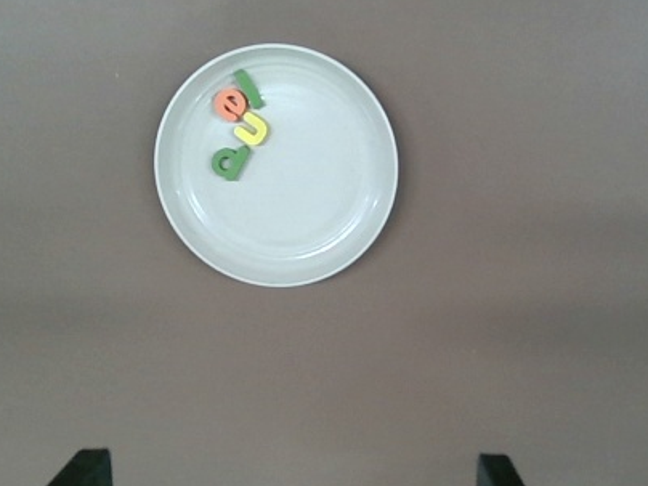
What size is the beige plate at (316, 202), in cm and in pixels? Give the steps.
Physical size ≈ 20.0 cm
Edge pixels: (154, 166), (398, 166)
Apparent size = 398 − 154 = 244 px
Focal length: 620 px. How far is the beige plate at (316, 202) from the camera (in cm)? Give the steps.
Depth = focal length × physical size ÷ apparent size = 620 × 20.0 ÷ 244 = 50.8 cm
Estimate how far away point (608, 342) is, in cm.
55.6
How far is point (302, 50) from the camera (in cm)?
48.2
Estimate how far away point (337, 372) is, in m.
0.575
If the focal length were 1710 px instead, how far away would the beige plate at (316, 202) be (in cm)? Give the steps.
Depth = focal length × physical size ÷ apparent size = 1710 × 20.0 ÷ 244 = 140.2 cm
